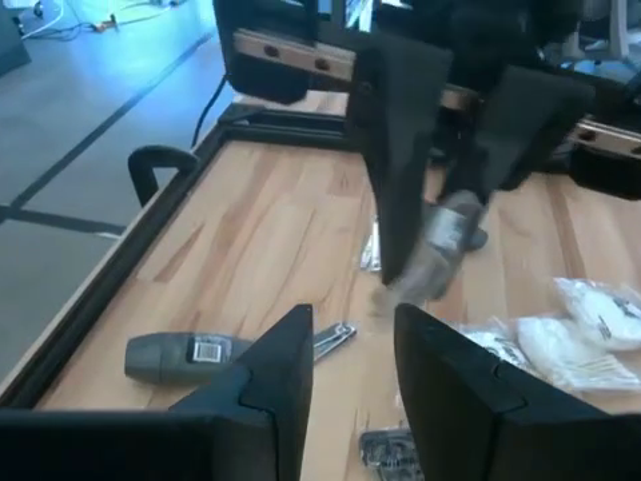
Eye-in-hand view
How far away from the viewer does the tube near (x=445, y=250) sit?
about 5.1 in
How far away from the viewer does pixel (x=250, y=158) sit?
about 25.4 in
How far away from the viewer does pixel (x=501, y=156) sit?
about 5.4 in
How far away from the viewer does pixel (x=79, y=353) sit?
about 16.0 in
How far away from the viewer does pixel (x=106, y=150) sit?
about 89.7 in
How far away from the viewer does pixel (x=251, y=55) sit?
about 6.6 in
